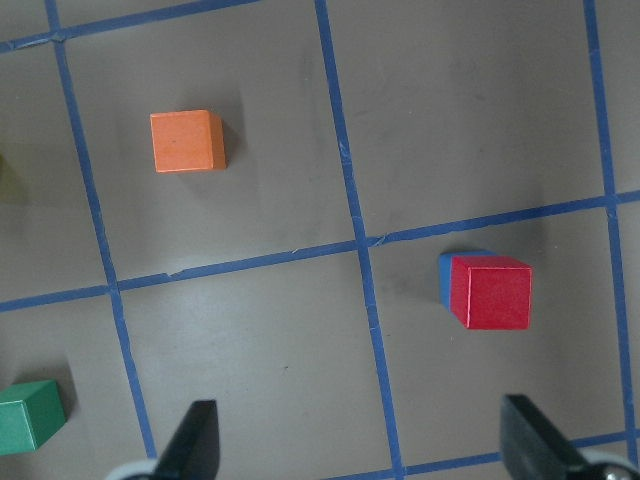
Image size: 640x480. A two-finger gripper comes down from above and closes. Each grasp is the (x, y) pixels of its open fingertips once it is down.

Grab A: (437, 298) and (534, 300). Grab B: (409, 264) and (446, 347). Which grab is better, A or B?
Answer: A

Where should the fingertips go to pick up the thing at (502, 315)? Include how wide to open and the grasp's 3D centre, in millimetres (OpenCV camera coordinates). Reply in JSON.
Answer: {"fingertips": [[468, 238], [502, 339]], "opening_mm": 90, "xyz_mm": [134, 41, 381]}

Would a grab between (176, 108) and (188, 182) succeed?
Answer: Yes

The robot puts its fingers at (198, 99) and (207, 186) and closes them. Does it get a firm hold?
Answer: Yes

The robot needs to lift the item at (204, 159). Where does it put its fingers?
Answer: [[182, 101], [187, 188]]

